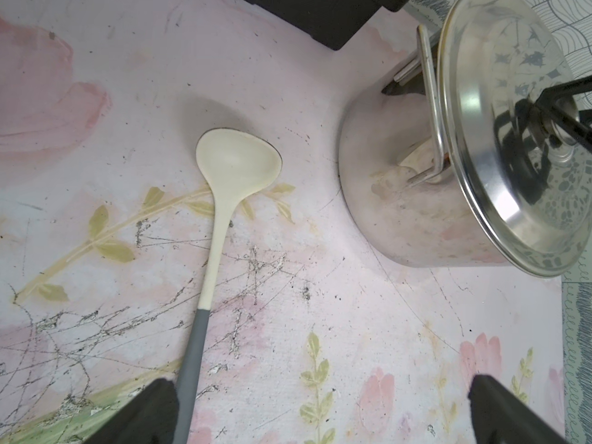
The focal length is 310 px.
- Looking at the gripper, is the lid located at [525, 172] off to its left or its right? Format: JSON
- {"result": "right"}
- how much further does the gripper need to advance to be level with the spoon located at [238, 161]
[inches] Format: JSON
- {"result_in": 9}
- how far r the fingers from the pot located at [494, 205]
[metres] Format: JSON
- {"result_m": 0.21}
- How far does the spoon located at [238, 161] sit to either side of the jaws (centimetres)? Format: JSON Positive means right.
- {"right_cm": -8}
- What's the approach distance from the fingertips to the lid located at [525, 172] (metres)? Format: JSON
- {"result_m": 0.19}
